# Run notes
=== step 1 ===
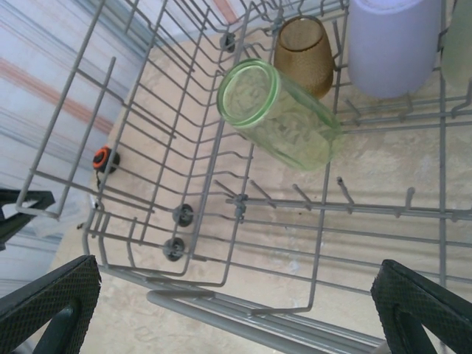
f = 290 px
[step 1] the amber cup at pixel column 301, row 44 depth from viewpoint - 11.8 in
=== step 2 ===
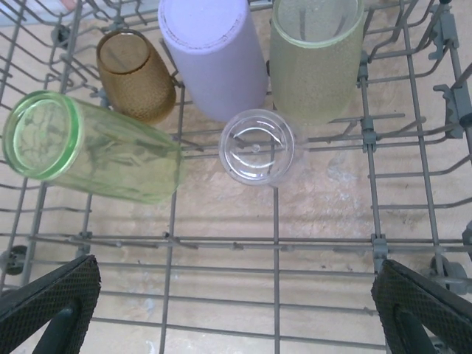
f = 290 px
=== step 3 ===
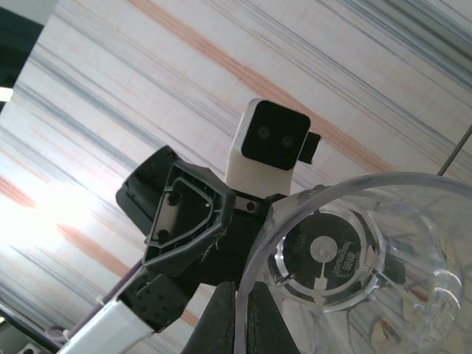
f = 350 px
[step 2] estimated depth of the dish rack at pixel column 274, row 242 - 10.9 in
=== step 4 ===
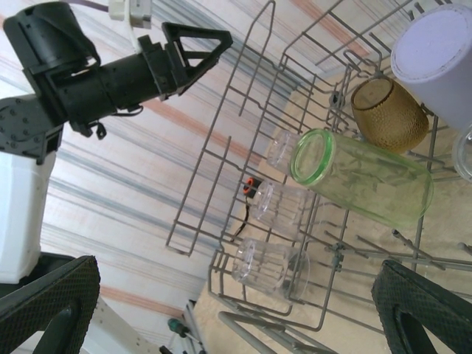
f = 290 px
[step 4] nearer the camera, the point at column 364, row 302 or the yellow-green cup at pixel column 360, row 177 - The yellow-green cup at pixel column 360, row 177
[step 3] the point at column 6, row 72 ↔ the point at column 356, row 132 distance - 130.0 in
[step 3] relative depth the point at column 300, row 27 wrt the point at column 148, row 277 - 14.1 in
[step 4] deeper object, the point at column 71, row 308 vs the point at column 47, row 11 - The point at column 47, row 11
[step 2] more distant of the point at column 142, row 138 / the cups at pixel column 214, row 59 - The point at column 142, row 138
